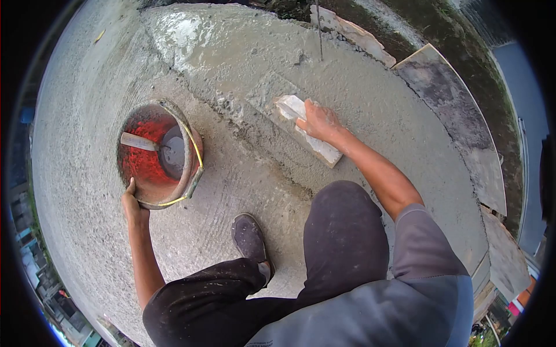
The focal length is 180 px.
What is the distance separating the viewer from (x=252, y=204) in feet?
1.844

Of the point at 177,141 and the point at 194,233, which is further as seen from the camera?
the point at 194,233

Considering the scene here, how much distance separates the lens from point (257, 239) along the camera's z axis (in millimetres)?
524

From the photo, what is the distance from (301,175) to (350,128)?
0.224 m

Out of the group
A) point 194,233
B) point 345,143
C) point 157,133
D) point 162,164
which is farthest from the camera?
point 194,233

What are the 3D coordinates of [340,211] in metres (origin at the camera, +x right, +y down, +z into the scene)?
(0.091, 0.049, 0.268)

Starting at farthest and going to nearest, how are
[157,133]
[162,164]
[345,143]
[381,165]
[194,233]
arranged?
[194,233] > [162,164] > [157,133] > [345,143] > [381,165]

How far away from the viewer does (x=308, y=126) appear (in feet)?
1.409

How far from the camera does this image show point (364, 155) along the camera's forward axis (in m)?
0.370

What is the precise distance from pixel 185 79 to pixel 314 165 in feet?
1.789

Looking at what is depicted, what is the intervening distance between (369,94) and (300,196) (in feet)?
1.394

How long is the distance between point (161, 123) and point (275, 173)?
41.0 cm

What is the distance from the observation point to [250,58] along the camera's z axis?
477 millimetres

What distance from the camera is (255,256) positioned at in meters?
0.511

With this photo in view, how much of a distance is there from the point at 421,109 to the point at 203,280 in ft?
2.956

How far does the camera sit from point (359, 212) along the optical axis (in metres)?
0.265

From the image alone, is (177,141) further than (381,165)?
Yes

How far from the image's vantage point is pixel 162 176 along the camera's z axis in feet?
1.616

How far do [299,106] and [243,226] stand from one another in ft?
1.283

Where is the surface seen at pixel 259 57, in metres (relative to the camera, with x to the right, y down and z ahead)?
(-0.075, -0.403, 0.476)

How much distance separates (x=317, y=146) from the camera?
51.3 cm

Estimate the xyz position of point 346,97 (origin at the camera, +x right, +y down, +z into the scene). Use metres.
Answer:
(0.206, -0.270, 0.510)

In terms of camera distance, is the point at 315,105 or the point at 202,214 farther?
the point at 202,214
